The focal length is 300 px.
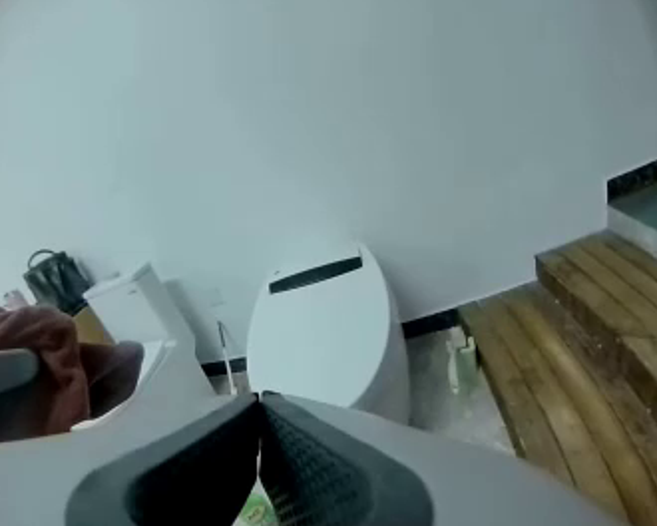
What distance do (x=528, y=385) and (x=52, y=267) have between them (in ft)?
5.935

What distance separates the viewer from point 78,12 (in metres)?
0.678

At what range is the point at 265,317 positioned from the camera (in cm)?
83.6

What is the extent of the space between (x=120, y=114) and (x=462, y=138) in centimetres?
121.7

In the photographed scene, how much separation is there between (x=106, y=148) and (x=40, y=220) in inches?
23.75

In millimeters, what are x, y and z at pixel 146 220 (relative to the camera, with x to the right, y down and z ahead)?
(-721, -166, 1046)

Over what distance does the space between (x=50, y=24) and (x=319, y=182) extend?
1.314 m

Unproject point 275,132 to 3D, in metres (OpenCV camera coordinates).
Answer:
(-0.163, -0.428, 0.919)

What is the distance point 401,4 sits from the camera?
29.32 inches

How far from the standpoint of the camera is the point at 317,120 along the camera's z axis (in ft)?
2.962

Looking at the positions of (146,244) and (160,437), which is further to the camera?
(146,244)

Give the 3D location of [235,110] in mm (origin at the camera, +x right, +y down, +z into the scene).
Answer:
(-293, -506, 886)

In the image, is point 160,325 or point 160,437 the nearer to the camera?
point 160,437

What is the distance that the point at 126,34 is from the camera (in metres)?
0.746

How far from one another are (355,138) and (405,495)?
0.980 meters

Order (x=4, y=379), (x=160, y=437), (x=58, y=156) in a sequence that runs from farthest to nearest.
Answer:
(x=58, y=156) → (x=4, y=379) → (x=160, y=437)

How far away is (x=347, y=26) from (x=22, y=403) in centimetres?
108.6

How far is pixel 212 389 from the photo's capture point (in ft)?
4.053

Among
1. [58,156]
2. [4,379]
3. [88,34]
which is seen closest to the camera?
[4,379]

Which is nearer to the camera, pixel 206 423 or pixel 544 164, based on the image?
pixel 206 423

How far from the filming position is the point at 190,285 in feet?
3.837

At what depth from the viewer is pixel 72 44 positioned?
0.732 metres

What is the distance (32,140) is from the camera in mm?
882
